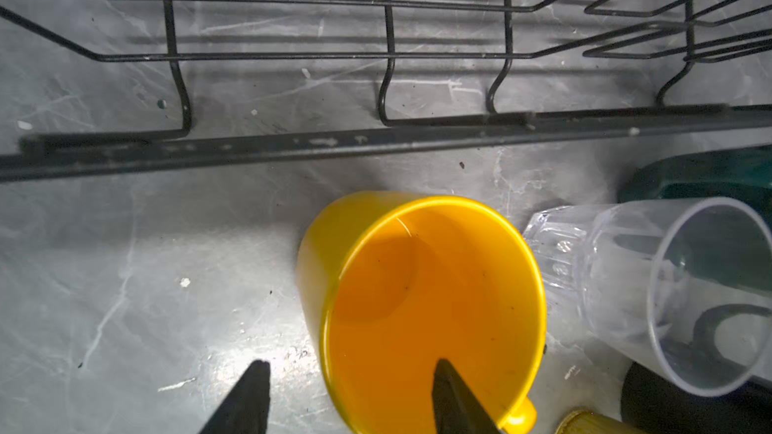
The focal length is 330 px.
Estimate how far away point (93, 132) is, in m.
0.167
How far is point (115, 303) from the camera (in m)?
0.172
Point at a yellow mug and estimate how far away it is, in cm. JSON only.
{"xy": [469, 307], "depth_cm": 15.1}
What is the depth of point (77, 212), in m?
0.167
